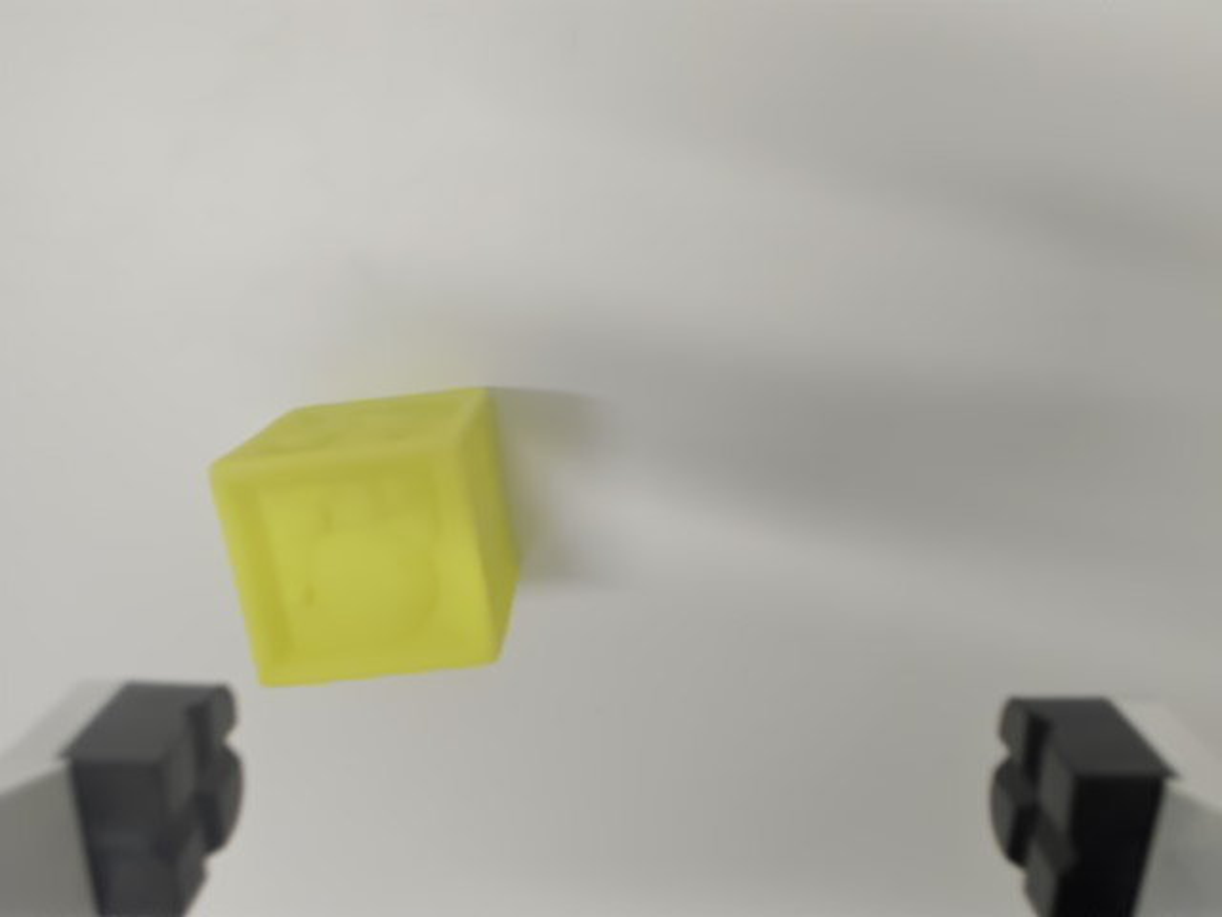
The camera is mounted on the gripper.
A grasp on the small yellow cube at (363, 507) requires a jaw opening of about 6.8 centimetres.
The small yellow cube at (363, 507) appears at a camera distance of 21.3 centimetres.
